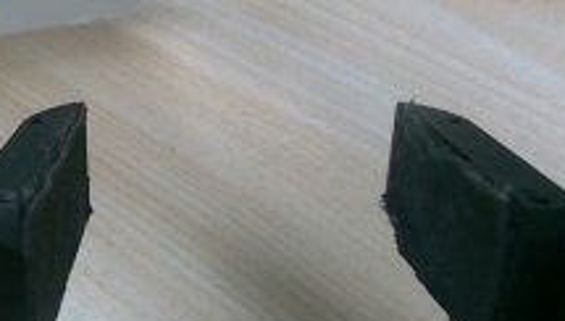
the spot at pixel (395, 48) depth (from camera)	16.5 cm
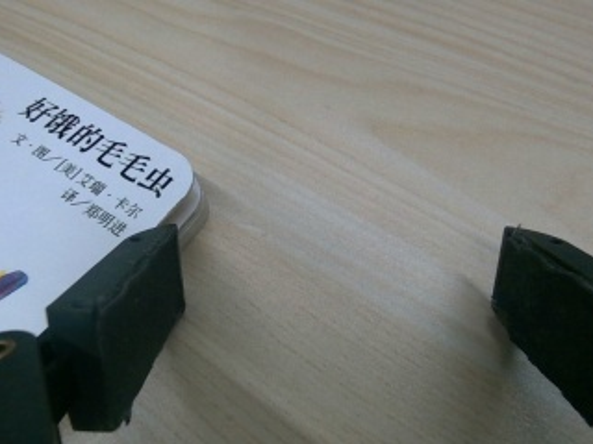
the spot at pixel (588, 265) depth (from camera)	6.8 cm
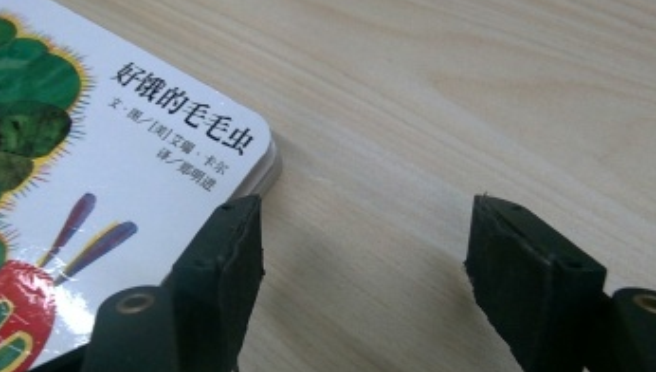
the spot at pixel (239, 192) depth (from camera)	11.3 cm
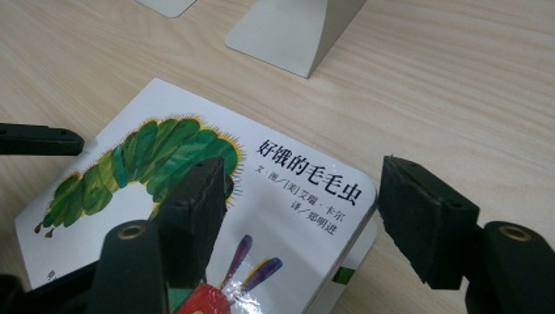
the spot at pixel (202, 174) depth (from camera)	8.5 cm
